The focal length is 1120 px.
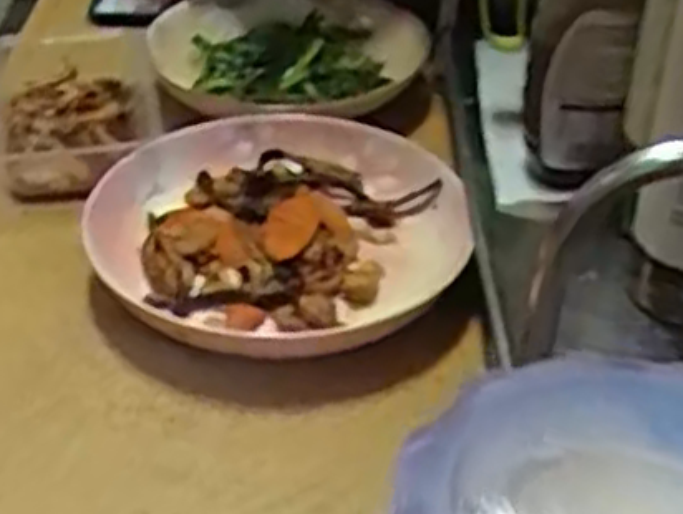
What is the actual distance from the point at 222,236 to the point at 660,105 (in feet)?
0.781

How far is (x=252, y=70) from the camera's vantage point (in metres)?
0.756

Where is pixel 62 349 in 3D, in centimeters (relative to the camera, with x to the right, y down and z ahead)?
(-14.4, 4.7, 57.0)

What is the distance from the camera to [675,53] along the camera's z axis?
506 millimetres

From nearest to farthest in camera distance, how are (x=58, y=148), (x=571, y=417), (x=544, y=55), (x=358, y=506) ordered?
(x=571, y=417) < (x=358, y=506) < (x=544, y=55) < (x=58, y=148)

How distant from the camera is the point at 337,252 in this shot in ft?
2.023

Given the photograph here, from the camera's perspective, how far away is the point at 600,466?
146mm

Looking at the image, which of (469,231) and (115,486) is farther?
(469,231)

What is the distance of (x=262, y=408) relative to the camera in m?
0.548

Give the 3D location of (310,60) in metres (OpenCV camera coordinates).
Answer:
(-0.021, -0.135, 0.765)

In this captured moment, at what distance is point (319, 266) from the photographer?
23.71 inches

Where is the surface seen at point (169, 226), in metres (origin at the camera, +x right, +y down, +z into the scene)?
(-0.096, -0.017, 0.623)

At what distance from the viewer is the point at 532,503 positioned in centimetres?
14.6

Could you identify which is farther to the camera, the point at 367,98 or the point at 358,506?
the point at 367,98

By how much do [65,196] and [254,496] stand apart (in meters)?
0.249

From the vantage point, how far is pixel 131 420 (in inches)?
20.95

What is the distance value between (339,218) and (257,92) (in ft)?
0.440

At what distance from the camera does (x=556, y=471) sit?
14.7cm

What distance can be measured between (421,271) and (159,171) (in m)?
0.175

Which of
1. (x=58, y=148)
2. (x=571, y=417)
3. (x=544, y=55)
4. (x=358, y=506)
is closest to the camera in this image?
(x=571, y=417)

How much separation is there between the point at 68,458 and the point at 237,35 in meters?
0.394
